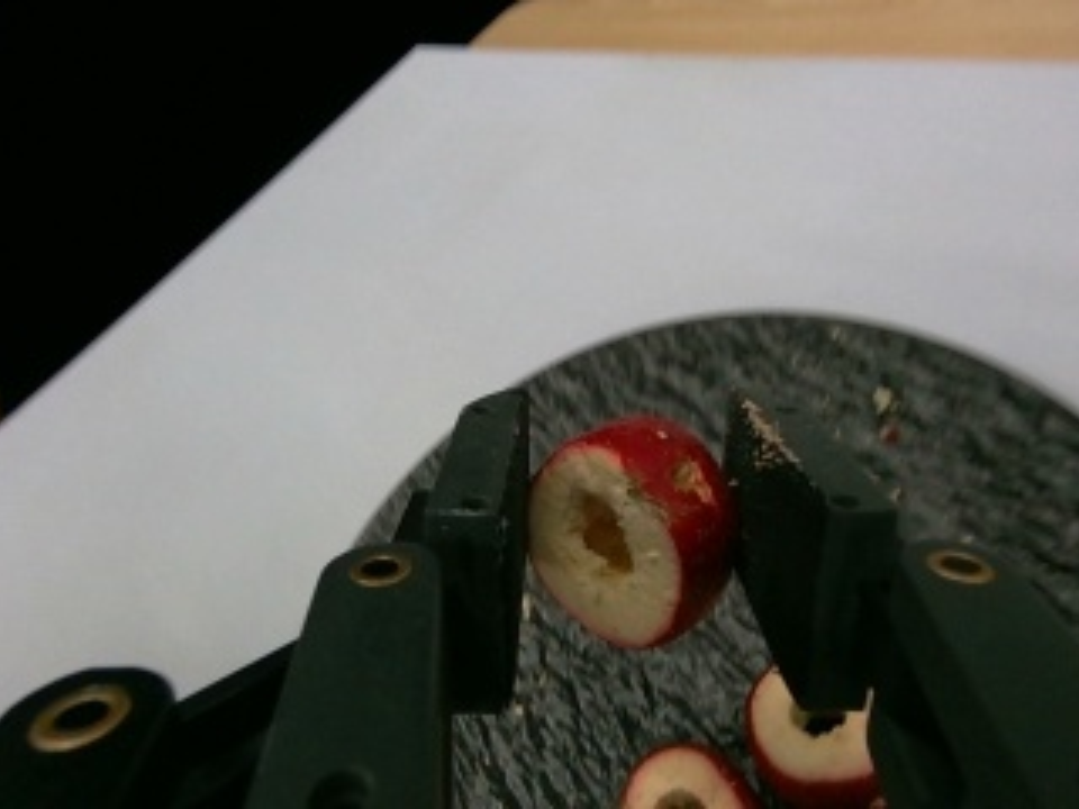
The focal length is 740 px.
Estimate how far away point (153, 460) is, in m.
0.329
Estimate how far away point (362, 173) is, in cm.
42.7
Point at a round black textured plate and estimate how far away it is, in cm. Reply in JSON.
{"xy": [1003, 476], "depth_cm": 15.8}
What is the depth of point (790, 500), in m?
0.081
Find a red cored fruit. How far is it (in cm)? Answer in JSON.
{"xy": [632, 503], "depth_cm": 9.3}
